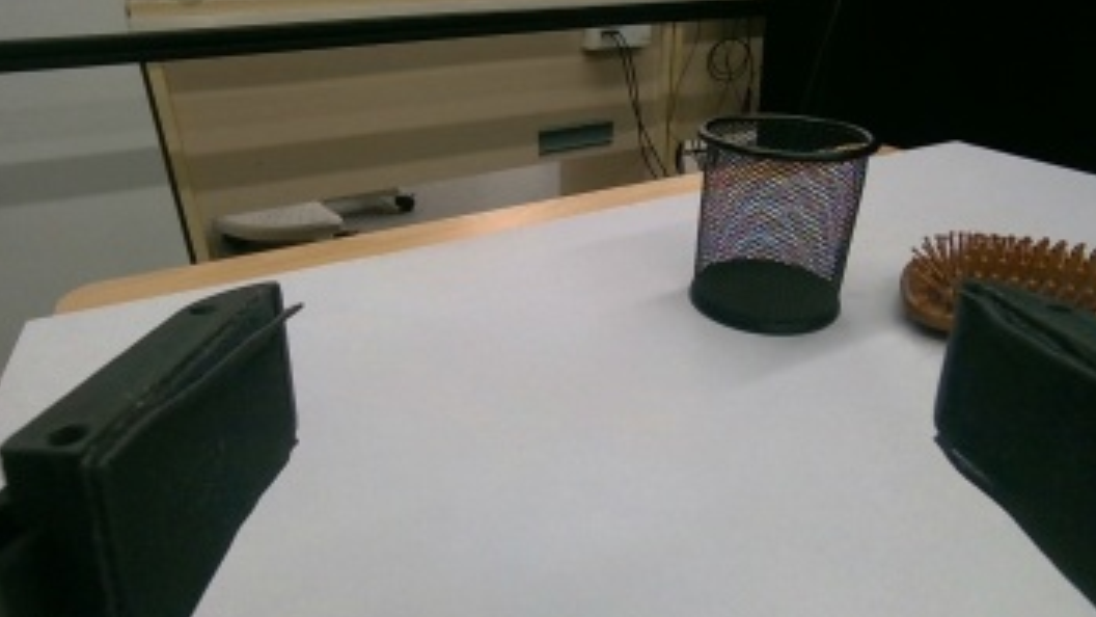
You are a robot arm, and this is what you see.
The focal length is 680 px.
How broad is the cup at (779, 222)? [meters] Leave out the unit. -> 0.078
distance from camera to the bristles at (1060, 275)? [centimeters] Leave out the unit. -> 35.8
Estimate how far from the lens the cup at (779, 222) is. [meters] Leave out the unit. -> 0.334
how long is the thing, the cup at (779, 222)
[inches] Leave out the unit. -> 4.9
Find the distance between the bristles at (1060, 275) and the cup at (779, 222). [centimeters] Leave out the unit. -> 16.3
